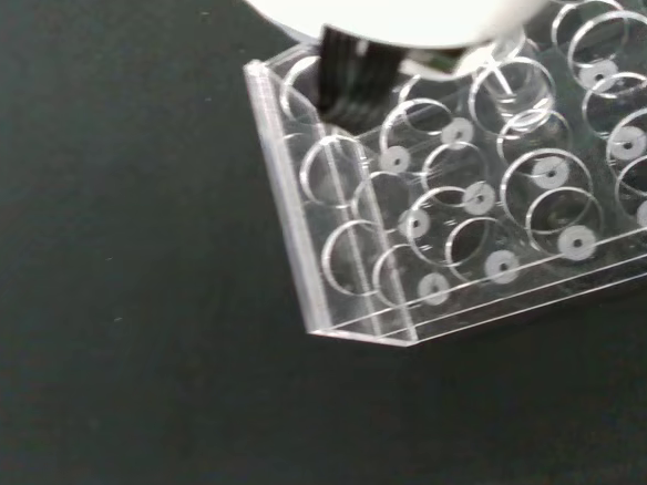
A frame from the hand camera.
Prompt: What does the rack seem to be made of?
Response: It seems to be made of clear plastic.

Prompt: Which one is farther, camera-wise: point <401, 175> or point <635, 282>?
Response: Point <401, 175>, by depth.

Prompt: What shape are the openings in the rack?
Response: The openings are round.

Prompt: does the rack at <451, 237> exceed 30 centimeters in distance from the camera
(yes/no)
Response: No.

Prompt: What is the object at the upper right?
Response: It is a transparent rack with rows of holes, like a test tube rack.

